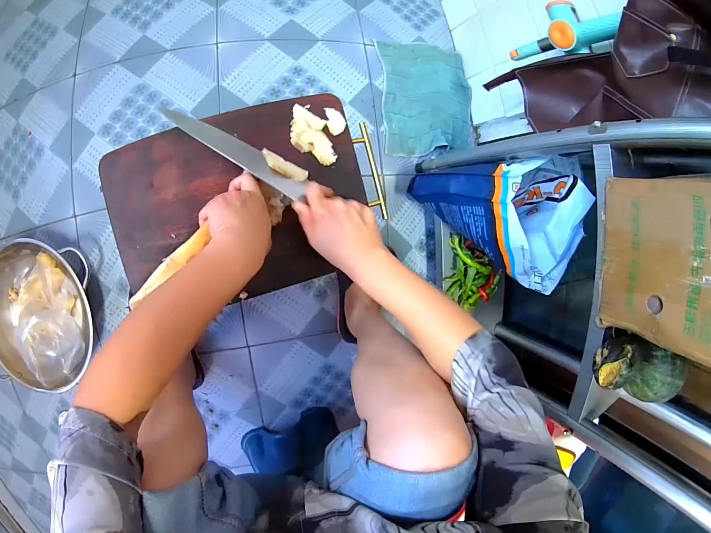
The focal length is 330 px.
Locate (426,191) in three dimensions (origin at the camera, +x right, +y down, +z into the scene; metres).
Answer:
(0.124, -0.129, 0.544)

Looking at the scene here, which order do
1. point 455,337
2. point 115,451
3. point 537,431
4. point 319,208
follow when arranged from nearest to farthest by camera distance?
point 115,451
point 537,431
point 455,337
point 319,208

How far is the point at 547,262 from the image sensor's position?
444mm

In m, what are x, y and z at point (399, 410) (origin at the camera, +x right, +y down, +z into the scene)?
(0.043, 0.128, 0.272)

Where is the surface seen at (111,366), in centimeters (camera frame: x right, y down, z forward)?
(-17.4, 7.0, 17.7)

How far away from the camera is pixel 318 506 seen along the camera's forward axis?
0.774 ft

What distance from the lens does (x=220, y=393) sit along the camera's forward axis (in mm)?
588

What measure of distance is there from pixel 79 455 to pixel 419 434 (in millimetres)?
257

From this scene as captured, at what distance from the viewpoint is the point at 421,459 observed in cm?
21.8

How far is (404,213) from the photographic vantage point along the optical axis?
68.1cm

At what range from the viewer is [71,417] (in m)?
0.145

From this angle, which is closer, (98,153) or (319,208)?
(319,208)

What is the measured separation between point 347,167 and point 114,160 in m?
0.327

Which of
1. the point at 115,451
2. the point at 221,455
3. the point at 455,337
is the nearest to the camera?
the point at 115,451

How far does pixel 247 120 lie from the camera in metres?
0.392

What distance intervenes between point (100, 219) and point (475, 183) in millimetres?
649

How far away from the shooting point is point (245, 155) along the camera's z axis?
0.388 meters

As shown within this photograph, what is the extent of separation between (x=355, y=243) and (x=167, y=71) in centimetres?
50.3

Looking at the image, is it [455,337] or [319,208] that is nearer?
[455,337]

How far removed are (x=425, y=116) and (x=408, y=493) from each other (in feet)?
2.289

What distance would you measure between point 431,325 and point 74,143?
687mm

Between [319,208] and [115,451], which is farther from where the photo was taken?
[319,208]

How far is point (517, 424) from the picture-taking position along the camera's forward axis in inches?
9.35
